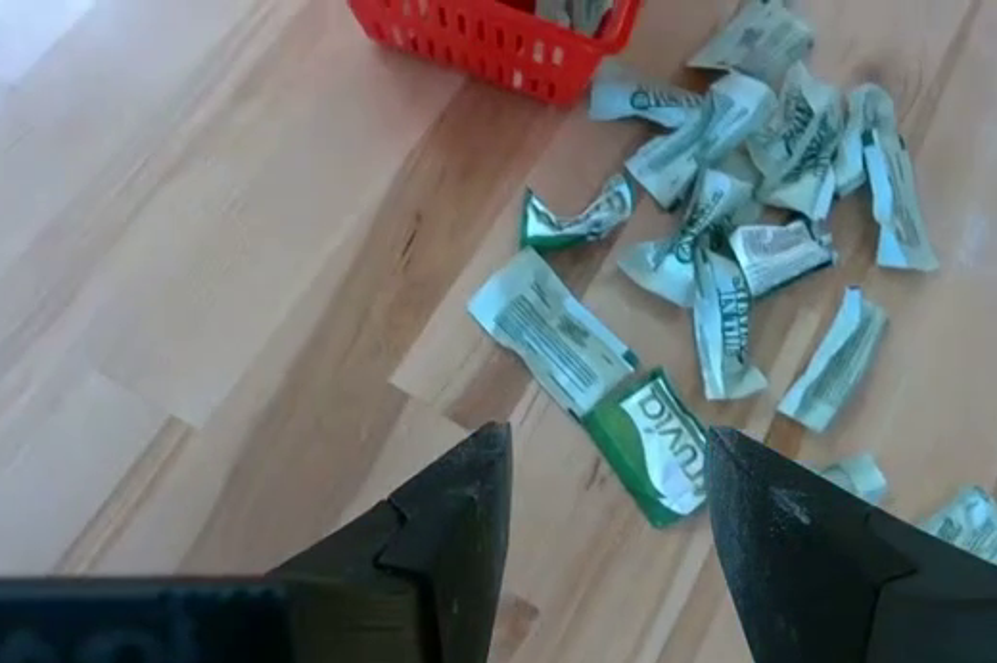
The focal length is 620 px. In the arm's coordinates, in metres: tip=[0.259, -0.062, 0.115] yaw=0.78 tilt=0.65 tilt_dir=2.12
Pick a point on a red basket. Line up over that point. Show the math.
Red basket: at (482, 37)
Where the gripper would land: (531, 497)
Offset right in the picture ≈ -0.026 m
Offset up in the picture ≈ 0.159 m
Picture right, in the arm's axes = (cos(yaw), sin(yaw)) = (cos(0.78), sin(0.78)) = (0.711, 0.703)
Picture up, in the arm's axes = (-sin(yaw), cos(yaw)) = (-0.703, 0.711)
Move = offset right × picture right + offset up × picture up = -0.026 × (0.711, 0.703) + 0.159 × (-0.703, 0.711) = (-0.130, 0.095) m
New position = tip + move = (0.259, -0.062) + (-0.130, 0.095) = (0.129, 0.033) m
Length of the move = √((-0.130)² + 0.095²) = 0.161 m
Lined up before moving (within 0.02 m)? 0.161 ≥ 0.02, so no
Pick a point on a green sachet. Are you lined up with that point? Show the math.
Green sachet: at (643, 428)
Where the gripper would land: (531, 497)
Offset right in the picture ≈ 0.039 m
Offset up in the picture ≈ 0.024 m
Picture right, in the arm's axes = (cos(yaw), sin(yaw)) = (cos(0.78), sin(0.78)) = (0.711, 0.703)
Picture up, in the arm's axes = (-sin(yaw), cos(yaw)) = (-0.703, 0.711)
Move = offset right × picture right + offset up × picture up = 0.039 × (0.711, 0.703) + 0.024 × (-0.703, 0.711) = (0.011, 0.044) m
New position = tip + move = (0.259, -0.062) + (0.011, 0.044) = (0.270, -0.018) m
Length of the move = √(0.011² + 0.044²) = 0.045 m
Lined up (within 0.02 m)? 0.045 ≥ 0.02, so no
